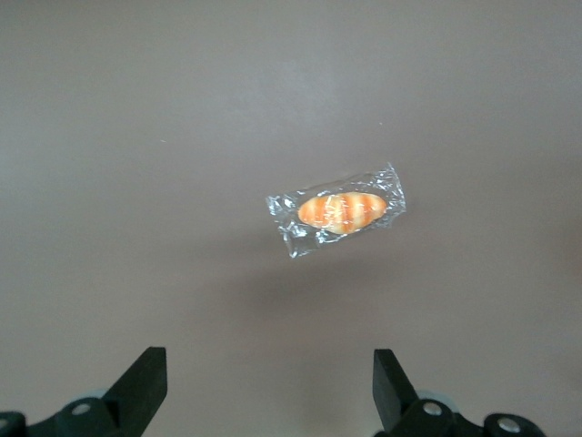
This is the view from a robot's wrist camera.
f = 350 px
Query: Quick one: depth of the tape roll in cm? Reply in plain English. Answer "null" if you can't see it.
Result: null
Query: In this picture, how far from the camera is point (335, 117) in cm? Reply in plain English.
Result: 53.2 cm from the camera.
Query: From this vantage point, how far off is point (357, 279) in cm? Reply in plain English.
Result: Approximately 57.7 cm.
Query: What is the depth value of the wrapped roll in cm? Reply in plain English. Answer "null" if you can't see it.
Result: It's about 53.2 cm away.
